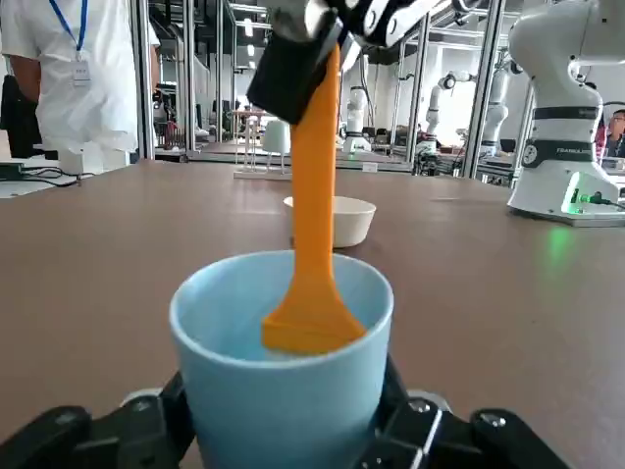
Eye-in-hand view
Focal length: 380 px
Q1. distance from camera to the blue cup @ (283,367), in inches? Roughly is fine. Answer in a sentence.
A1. It's about 4 inches away.

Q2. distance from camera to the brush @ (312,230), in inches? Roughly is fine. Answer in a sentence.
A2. It's about 5 inches away.

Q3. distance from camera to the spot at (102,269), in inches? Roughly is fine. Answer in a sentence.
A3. It's about 14 inches away.

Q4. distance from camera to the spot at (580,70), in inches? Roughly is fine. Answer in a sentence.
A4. It's about 28 inches away.

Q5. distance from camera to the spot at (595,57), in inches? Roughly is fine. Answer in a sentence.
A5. It's about 26 inches away.

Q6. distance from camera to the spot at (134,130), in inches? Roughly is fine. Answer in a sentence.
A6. It's about 51 inches away.

